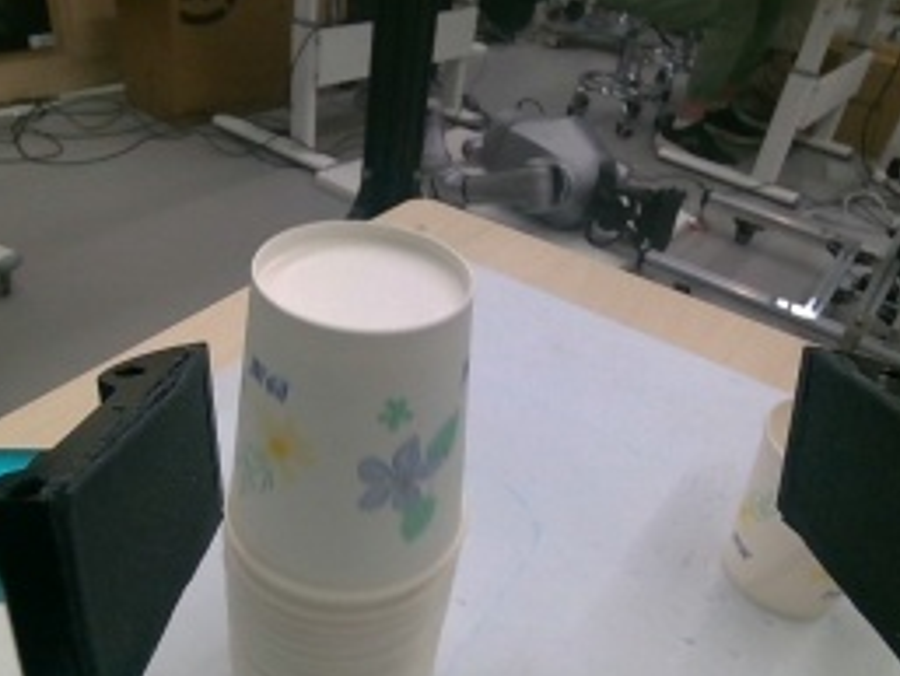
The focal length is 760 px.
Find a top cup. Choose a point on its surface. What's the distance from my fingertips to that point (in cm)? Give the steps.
Where the fingertips would meet: at (499, 431), depth: about 11.4 cm
Top cup: at (348, 460), depth: about 18.3 cm
Forward = object depth - fingertip depth = 18.3 - 11.4 = 6.9 cm
Right of the fingertips: about -3.0 cm
Down from the fingertips: about 1.2 cm
Distance = sqrt(forward^2 + right^2 + down^2) = sqrt(6.9^2 + (-3.0)^2 + 1.2^2) = 7.6 cm
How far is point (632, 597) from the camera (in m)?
0.34
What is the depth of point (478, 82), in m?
3.00
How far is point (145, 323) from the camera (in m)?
1.54
